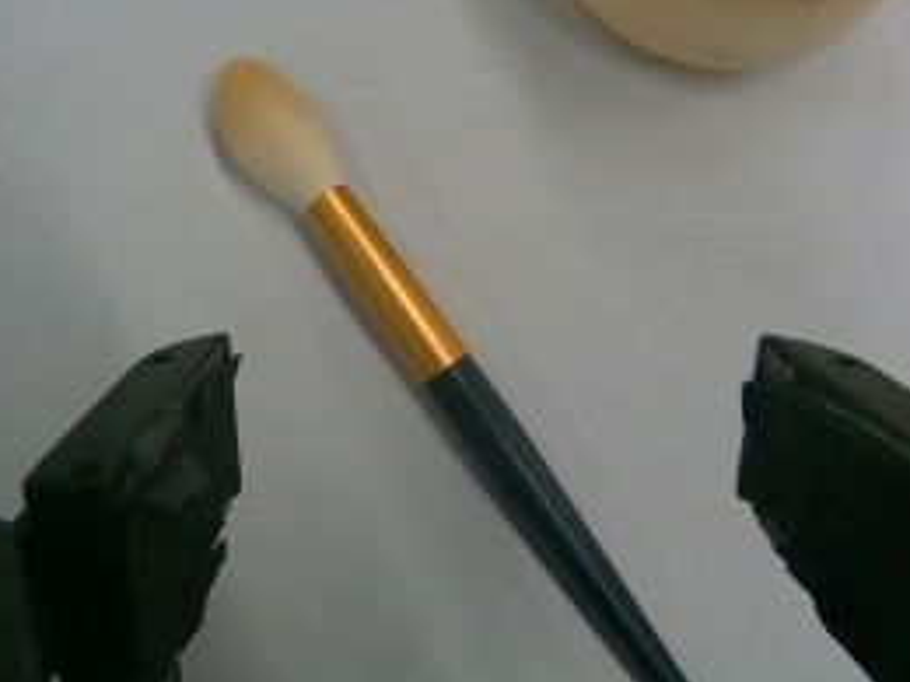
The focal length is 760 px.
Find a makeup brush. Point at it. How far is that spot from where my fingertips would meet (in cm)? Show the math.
Where the fingertips would meet: at (478, 397), depth ≈ 11.2 cm
Makeup brush: at (267, 120), depth ≈ 16.0 cm
Ahead = object depth - fingertip depth = 16.0 - 11.2 = 4.8 cm
Right of the fingertips ≈ -4.1 cm
Down from the fingertips ≈ -5.5 cm
Distance = √(ahead² + right² + down²) = √(4.8² + (-4.1)² + (-5.5)²) = 8.4 cm
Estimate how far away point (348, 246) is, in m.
0.164
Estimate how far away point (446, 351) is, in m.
0.164
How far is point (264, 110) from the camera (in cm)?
16.0
